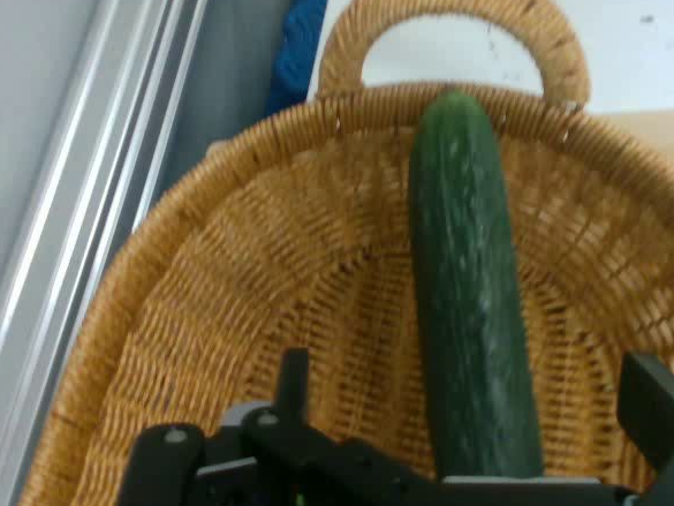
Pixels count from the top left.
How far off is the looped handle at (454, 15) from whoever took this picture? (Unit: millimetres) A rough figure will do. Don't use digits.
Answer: Two hundred forty-five millimetres.
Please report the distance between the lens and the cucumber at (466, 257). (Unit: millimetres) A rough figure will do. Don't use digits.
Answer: Two hundred forty millimetres.
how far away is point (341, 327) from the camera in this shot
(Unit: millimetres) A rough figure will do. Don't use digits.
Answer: Three hundred thirty-seven millimetres.
